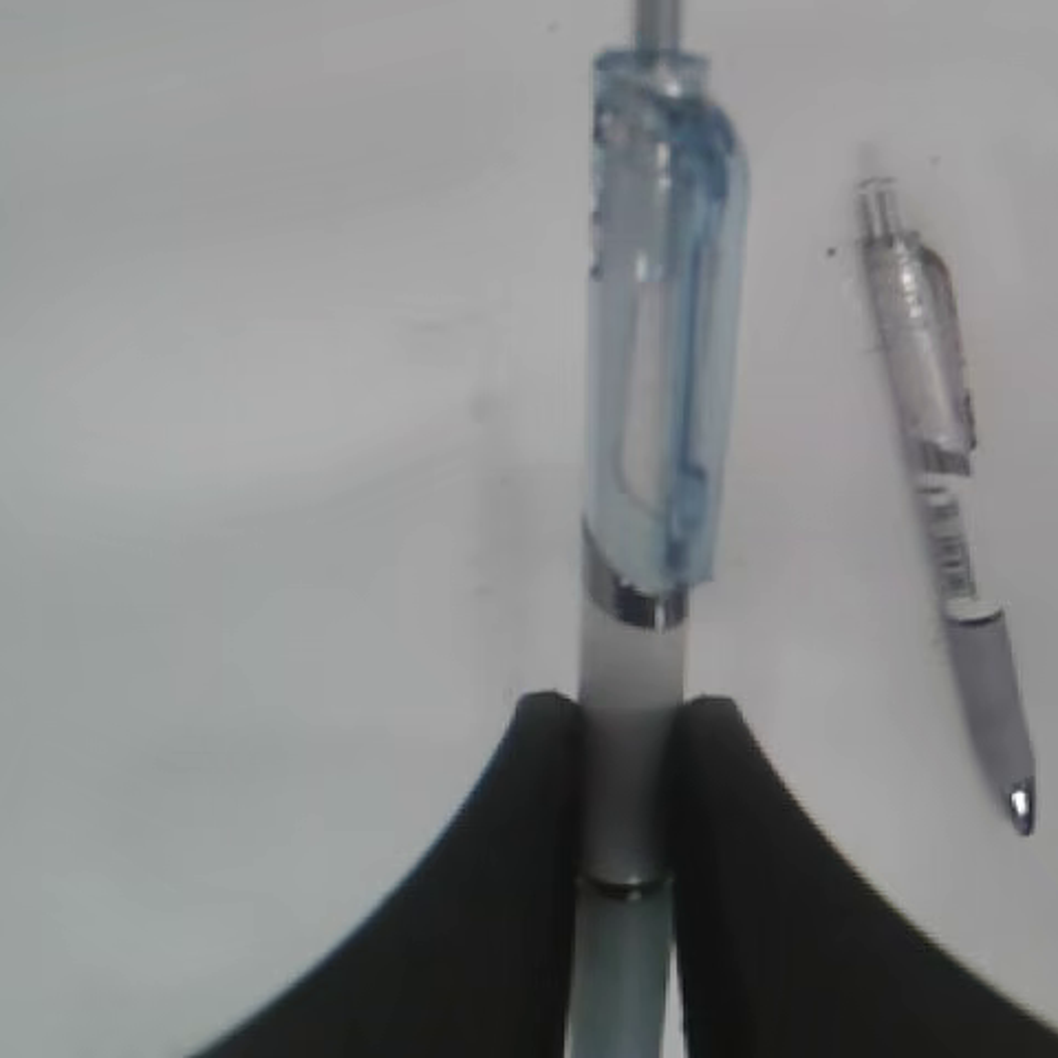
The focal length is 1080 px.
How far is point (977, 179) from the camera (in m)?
0.22
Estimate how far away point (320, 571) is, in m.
0.22
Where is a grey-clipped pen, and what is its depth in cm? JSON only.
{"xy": [911, 296], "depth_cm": 21.7}
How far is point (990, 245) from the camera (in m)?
0.22
